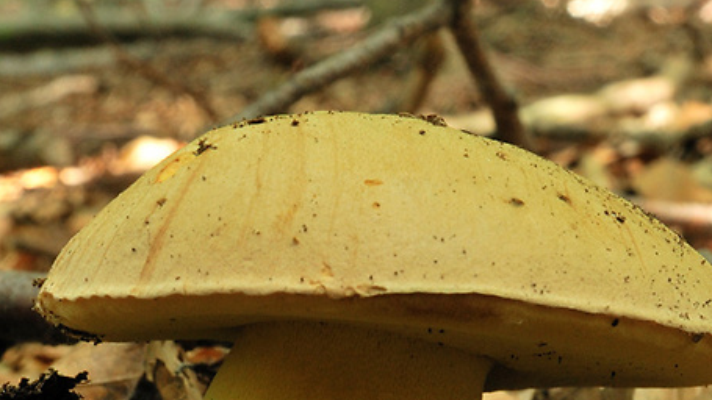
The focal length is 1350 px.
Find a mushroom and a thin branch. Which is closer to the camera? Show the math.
Mushroom: at (363, 375), depth ≈ 21.4 cm
Thin branch: at (351, 60), depth ≈ 35.4 cm
Depths: 21.4 < 35.4
Answer: mushroom
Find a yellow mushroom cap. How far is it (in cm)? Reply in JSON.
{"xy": [401, 257], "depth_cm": 18.4}
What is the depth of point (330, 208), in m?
0.189
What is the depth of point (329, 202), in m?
0.190
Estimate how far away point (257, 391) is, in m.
0.219
